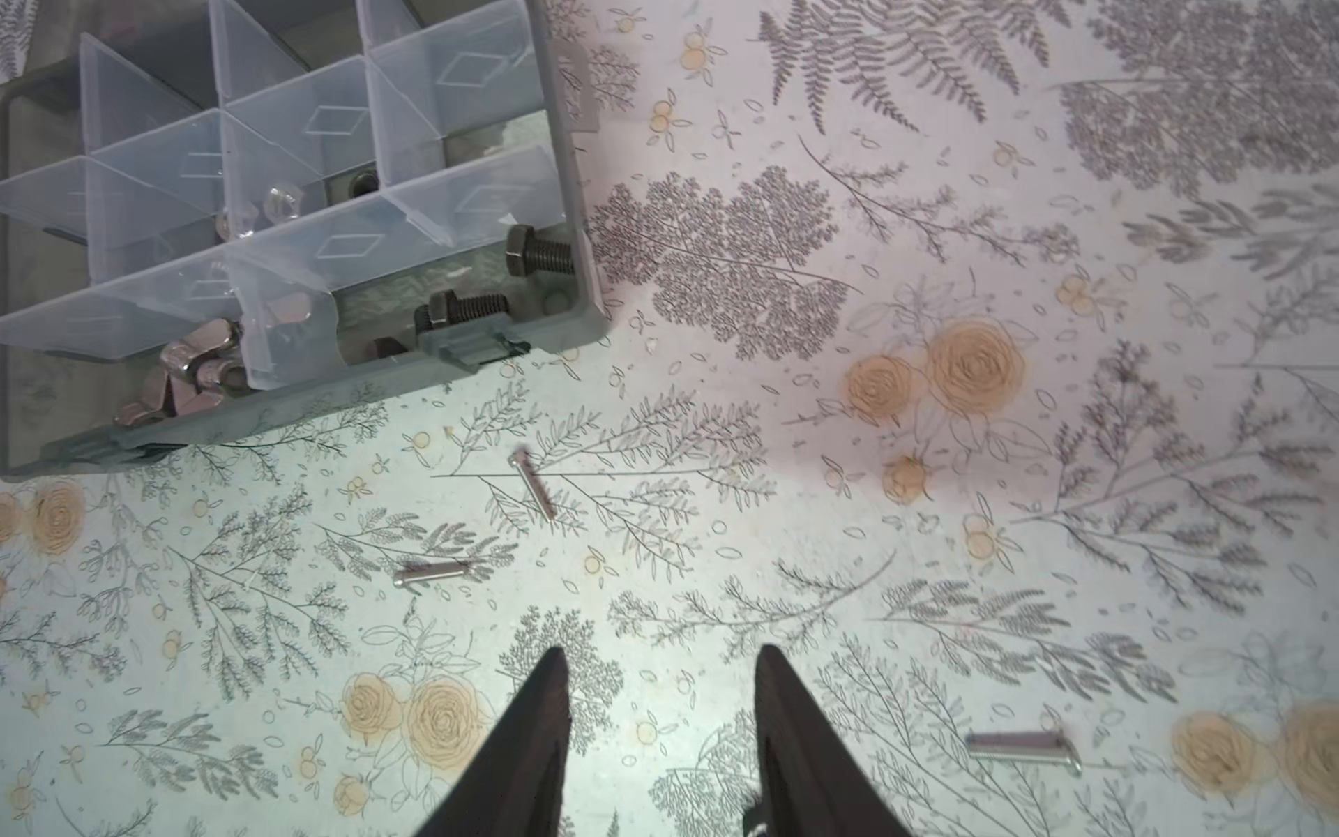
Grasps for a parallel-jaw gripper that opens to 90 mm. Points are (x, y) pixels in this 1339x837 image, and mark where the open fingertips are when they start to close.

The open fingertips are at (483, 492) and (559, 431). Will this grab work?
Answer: Yes

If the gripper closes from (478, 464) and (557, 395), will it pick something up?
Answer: No

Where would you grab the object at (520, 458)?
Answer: [[487, 509], [571, 443]]

